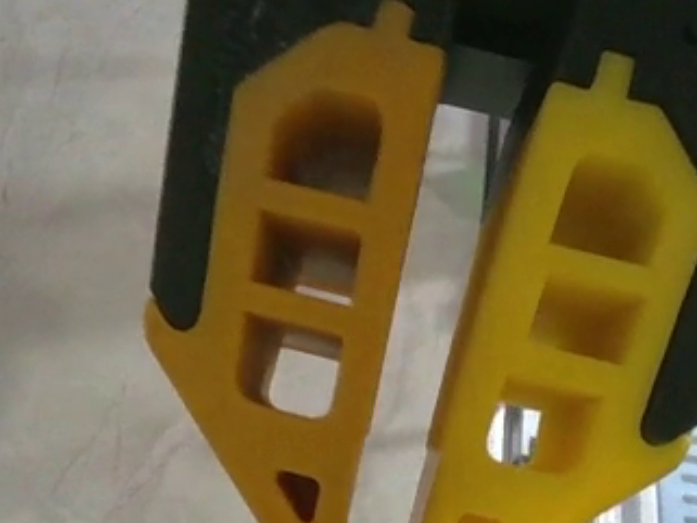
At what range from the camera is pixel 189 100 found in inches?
3.40

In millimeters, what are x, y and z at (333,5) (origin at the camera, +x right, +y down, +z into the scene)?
(-1, -25, 84)

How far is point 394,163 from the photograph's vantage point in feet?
0.28

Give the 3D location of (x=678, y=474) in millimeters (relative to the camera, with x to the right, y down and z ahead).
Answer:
(165, 106, 409)

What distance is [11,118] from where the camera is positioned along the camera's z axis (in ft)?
1.54

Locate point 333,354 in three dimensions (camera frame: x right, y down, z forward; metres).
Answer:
(-0.002, 0.010, 0.093)

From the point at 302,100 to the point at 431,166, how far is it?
1.373 ft

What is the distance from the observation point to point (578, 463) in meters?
0.09

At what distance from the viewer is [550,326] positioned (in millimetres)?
90

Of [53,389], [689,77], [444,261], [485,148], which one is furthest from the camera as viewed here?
[485,148]

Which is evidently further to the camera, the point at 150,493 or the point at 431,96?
the point at 150,493

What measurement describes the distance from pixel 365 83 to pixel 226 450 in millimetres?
41

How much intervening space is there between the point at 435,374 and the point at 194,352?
339 mm

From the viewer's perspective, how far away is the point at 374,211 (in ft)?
0.28

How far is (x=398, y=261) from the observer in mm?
86

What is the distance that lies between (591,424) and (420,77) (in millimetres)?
39

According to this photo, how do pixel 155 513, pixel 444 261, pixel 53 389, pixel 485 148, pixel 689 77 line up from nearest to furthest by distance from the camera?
pixel 689 77
pixel 155 513
pixel 53 389
pixel 444 261
pixel 485 148

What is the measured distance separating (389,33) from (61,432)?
33.4 cm

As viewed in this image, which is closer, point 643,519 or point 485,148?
point 643,519

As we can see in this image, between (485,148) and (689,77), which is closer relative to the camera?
(689,77)

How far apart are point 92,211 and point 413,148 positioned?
385 millimetres

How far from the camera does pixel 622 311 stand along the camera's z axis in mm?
85

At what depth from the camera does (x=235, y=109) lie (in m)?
0.09
